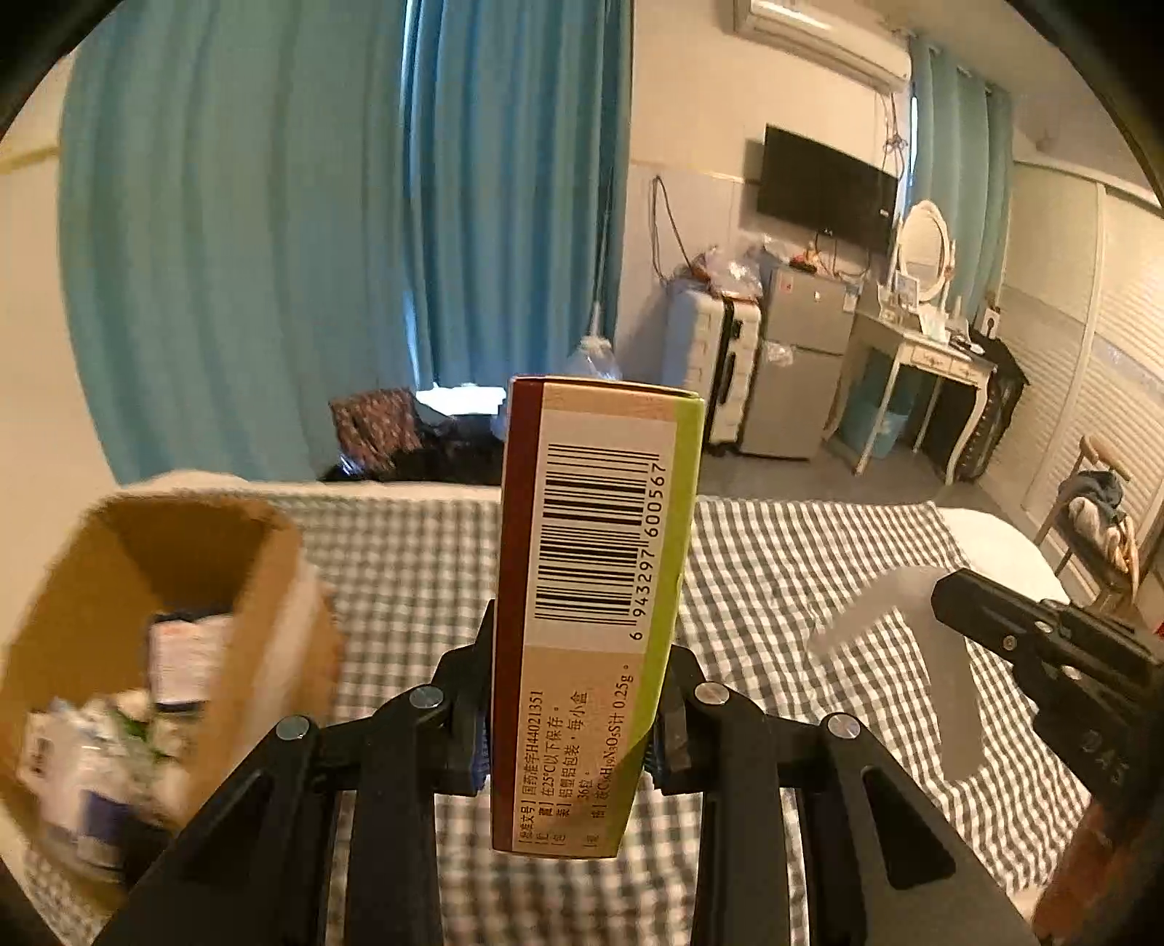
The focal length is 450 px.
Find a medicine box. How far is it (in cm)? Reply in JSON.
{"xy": [594, 583], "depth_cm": 7.6}
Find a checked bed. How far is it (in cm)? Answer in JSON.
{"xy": [786, 561], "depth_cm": 40.6}
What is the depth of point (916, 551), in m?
0.413
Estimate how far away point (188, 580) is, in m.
0.272
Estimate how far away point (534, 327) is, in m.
1.795
